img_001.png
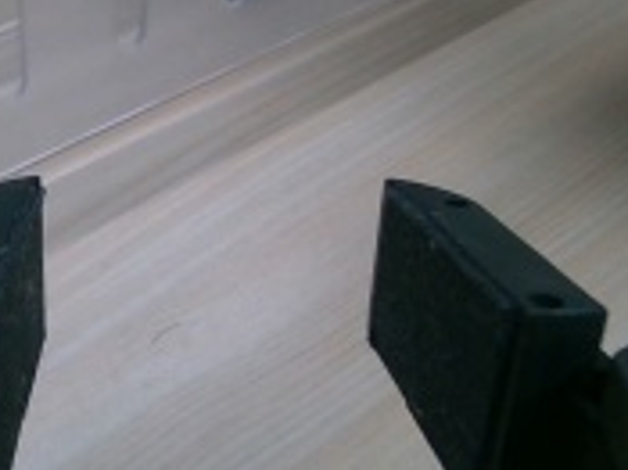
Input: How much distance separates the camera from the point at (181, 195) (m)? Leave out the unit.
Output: 0.224
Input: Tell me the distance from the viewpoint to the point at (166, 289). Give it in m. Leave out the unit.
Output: 0.202
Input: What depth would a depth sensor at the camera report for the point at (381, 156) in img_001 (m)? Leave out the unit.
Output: 0.248
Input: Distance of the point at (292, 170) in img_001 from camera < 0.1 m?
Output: no
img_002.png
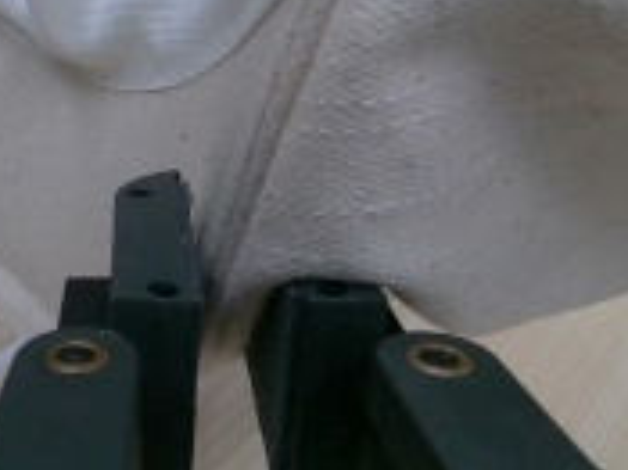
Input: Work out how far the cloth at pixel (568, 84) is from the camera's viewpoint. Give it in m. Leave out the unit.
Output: 0.082
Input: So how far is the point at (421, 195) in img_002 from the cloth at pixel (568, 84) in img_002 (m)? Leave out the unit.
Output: 0.018
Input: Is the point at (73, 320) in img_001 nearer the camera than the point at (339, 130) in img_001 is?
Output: yes
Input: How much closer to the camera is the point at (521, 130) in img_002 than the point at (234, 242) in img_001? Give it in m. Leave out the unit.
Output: 0.129
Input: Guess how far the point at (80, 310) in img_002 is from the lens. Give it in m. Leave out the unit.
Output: 0.090
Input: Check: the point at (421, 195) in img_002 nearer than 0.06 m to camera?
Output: no
